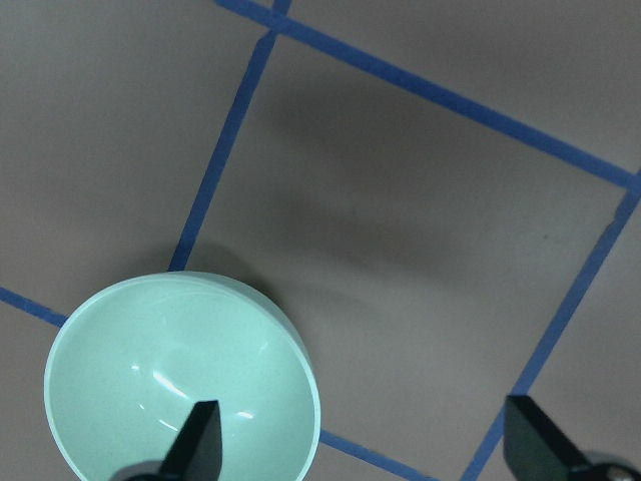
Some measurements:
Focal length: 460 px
Need depth of the green bowl at <181, 381> from the camera.
11.8 inches

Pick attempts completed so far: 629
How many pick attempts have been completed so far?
629 pick attempts

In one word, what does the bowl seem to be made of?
Plastic

Tell me if the surface at <38, 194> is beyond 20 inches from the camera. Yes or no?
No

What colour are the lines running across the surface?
Blue

dist the surface at <229, 311> to the surface at <552, 388>?
8.3 inches

If I'm looking through this camera, how far away is the surface at <467, 197>?
10.9 inches

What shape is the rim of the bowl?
Round

